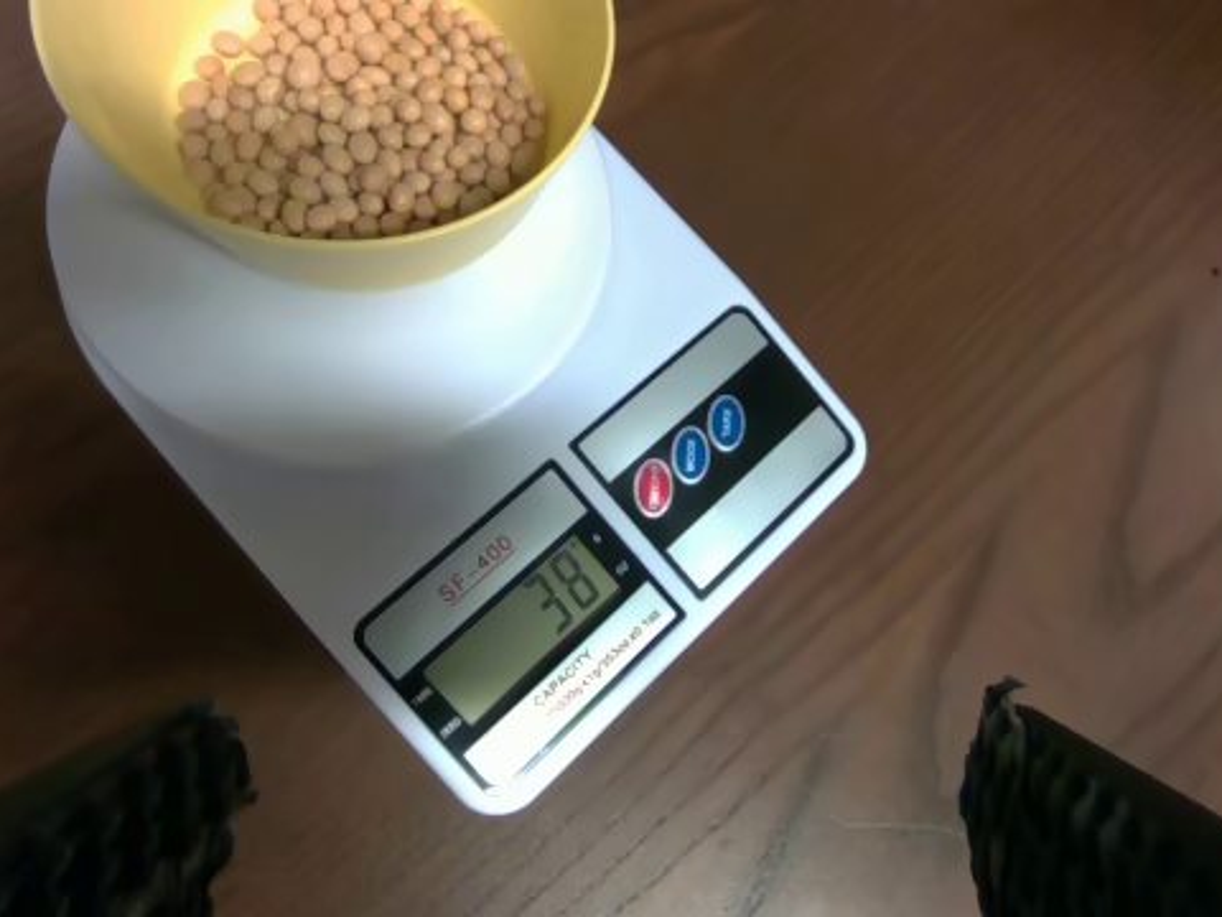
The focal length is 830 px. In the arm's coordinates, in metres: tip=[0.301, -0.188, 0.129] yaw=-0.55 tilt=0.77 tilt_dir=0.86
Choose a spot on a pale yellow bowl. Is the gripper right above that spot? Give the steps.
Pale yellow bowl: pixel (115, 47)
Where the gripper would land: (536, 732)
Offset right in the picture ≈ -0.103 m
Offset up in the picture ≈ 0.143 m
Picture right, in the arm's axes = (cos(yaw), sin(yaw)) = (cos(-0.55), sin(-0.55)) = (0.853, -0.523)
Picture up, in the arm's axes = (-sin(yaw), cos(yaw)) = (0.523, 0.853)
Move = offset right × picture right + offset up × picture up = -0.103 × (0.853, -0.523) + 0.143 × (0.523, 0.853) = (-0.013, 0.176) m
New position = tip + move = (0.301, -0.188) + (-0.013, 0.176) = (0.288, -0.012) m
Length of the move = √((-0.013)² + 0.176²) = 0.176 m
Lined up (within 0.02 m)? 0.176 ≥ 0.02, so no
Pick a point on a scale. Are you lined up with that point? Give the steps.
Scale: pixel (512, 454)
Where the gripper would land: (536, 732)
Offset right in the picture ≈ -0.010 m
Offset up in the picture ≈ 0.069 m
Picture right, in the arm's axes = (cos(yaw), sin(yaw)) = (cos(-0.55), sin(-0.55)) = (0.853, -0.523)
Picture up, in the arm's axes = (-sin(yaw), cos(yaw)) = (0.523, 0.853)
Move = offset right × picture right + offset up × picture up = -0.010 × (0.853, -0.523) + 0.069 × (0.523, 0.853) = (0.028, 0.064) m
New position = tip + move = (0.301, -0.188) + (0.028, 0.064) = (0.329, -0.124) m
Length of the move = √(0.028² + 0.064²) = 0.070 m
Lined up (within 0.02 m)? 0.070 ≥ 0.02, so no
